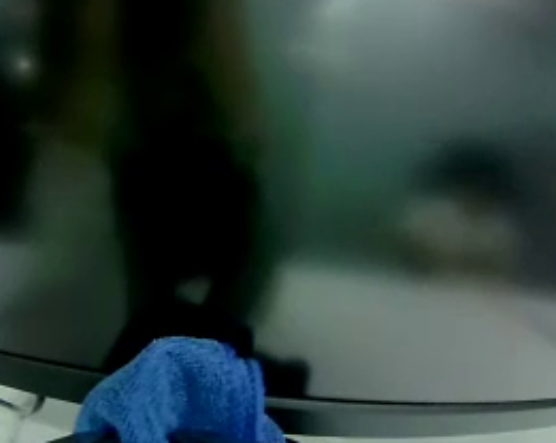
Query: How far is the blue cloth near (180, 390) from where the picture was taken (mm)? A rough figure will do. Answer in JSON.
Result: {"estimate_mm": 90}
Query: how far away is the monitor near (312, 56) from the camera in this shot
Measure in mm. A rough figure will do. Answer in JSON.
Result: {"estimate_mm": 97}
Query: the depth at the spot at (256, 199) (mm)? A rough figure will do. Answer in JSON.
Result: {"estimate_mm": 117}
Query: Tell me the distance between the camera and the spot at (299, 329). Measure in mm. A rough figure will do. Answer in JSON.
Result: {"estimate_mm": 126}
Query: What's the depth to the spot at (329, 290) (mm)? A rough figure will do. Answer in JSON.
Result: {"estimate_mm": 126}
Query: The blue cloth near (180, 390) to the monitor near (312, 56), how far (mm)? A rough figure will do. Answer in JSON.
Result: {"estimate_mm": 109}
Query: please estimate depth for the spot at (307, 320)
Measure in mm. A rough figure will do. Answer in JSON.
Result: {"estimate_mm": 126}
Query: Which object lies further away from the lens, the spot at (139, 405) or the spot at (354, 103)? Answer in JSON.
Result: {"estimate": "spot at (354, 103)"}
